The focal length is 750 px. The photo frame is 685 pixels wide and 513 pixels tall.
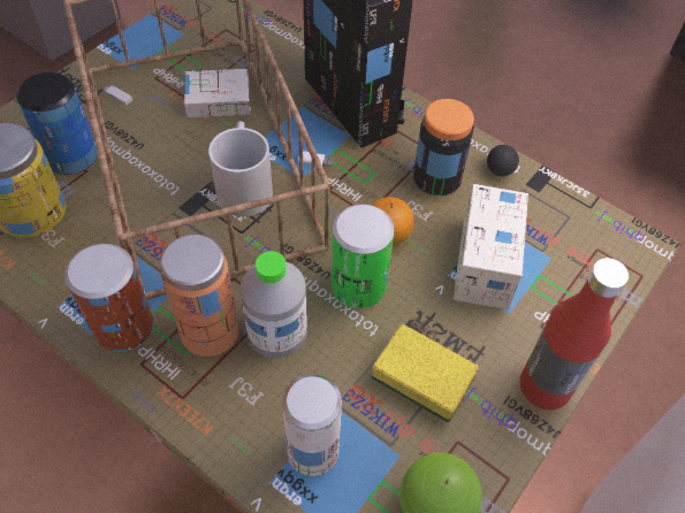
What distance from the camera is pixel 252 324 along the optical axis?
0.796 metres

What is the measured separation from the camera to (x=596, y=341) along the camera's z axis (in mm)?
693

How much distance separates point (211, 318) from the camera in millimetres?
772

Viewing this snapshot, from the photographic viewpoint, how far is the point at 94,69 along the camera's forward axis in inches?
42.83

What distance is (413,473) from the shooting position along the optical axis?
712 mm

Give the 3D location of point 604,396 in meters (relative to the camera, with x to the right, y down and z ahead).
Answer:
(0.599, 0.319, 1.680)

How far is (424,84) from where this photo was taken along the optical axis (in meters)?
2.245

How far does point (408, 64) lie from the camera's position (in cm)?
229.2

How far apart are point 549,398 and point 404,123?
45.2 centimetres

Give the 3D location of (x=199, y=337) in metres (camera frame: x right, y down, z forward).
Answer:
(-0.150, 0.086, 0.800)

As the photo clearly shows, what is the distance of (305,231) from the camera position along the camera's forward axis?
944 millimetres

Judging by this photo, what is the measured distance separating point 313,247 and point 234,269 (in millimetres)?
99

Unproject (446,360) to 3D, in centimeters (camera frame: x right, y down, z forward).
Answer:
(11.3, 11.4, 81.3)

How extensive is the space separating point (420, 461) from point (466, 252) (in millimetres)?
244

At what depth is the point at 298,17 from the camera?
2.404 m

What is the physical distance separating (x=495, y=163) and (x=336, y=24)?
0.895 ft
